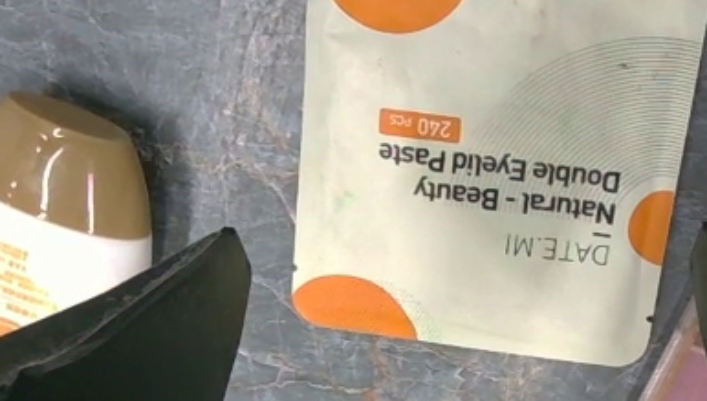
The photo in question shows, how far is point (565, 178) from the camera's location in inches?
7.82

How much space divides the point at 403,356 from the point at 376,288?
23mm

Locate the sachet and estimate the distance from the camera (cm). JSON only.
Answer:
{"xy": [500, 138], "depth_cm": 19.9}

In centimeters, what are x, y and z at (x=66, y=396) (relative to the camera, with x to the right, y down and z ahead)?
(-3.0, 2.1, 9.1)

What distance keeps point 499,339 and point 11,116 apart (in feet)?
0.457

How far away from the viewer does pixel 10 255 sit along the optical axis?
0.220 metres

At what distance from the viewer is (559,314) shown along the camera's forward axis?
21.1 cm

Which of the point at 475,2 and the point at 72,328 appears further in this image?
the point at 475,2

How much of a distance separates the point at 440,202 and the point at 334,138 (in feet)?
0.108

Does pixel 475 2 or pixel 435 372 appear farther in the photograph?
pixel 435 372

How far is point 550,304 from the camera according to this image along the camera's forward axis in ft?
0.689

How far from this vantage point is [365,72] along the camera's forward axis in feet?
0.671

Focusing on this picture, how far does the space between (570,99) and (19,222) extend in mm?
144

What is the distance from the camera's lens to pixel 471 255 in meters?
0.211

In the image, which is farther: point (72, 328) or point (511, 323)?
point (511, 323)

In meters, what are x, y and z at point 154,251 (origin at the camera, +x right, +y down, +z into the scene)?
(-0.056, 0.014, 0.240)

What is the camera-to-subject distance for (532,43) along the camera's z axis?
0.627 ft

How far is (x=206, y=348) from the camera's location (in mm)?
133
